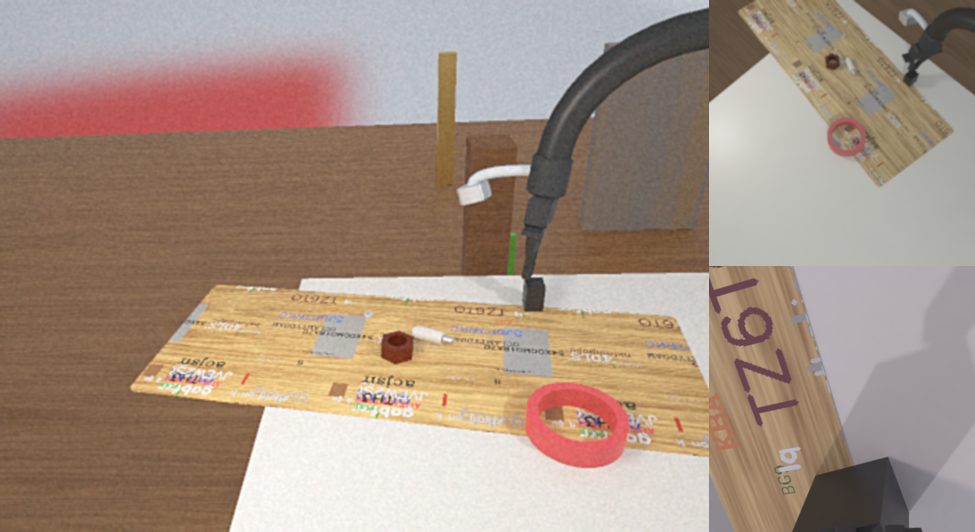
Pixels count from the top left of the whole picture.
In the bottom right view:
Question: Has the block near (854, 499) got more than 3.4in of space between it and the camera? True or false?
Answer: true

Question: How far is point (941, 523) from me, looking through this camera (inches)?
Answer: 6.3

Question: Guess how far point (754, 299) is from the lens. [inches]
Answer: 5.5

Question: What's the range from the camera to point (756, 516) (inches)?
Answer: 6.8

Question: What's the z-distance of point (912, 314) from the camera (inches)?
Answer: 5.3

